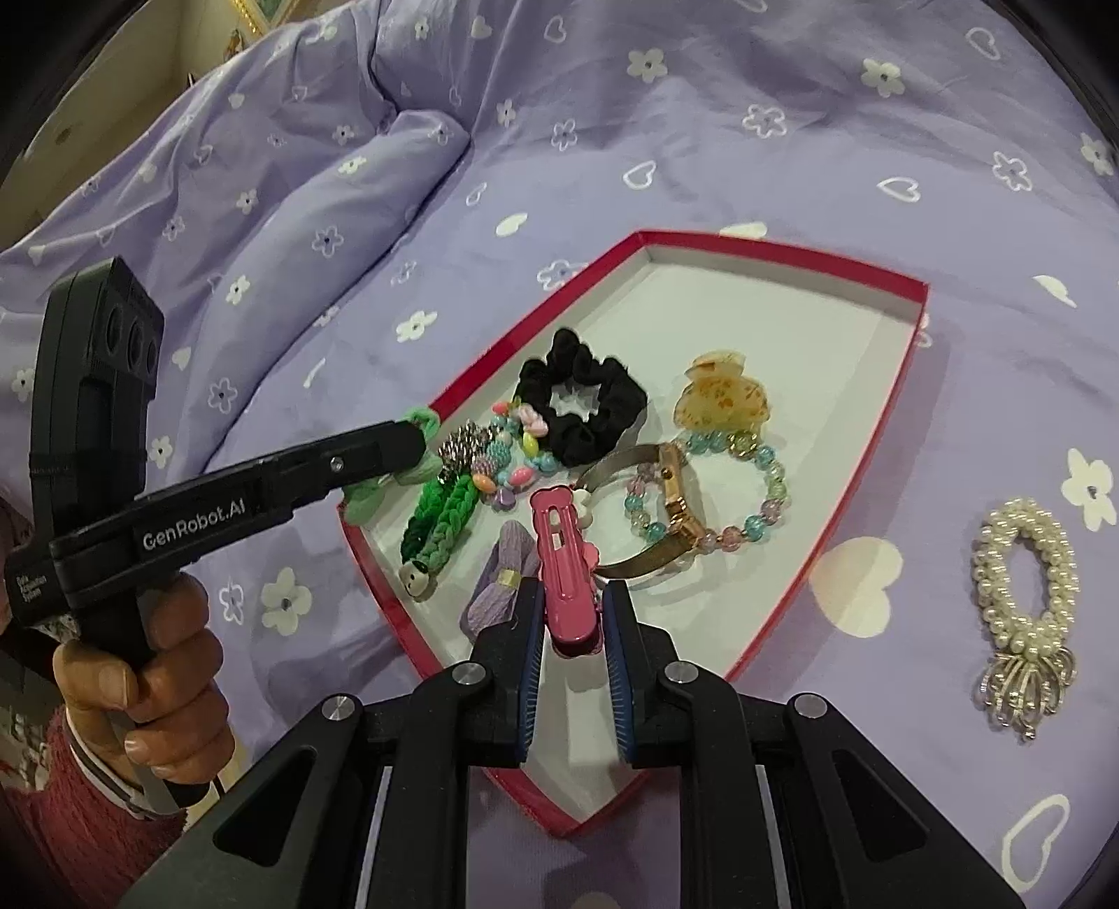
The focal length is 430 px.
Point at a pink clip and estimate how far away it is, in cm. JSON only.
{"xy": [565, 566], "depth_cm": 12.9}
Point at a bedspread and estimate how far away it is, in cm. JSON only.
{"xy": [359, 200], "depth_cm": 45.8}
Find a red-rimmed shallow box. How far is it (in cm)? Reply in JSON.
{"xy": [822, 326], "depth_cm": 19.8}
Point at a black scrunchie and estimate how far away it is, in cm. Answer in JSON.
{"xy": [577, 443], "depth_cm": 19.5}
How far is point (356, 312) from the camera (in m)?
0.45
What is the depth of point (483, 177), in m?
0.48
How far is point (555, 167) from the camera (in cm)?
40.4
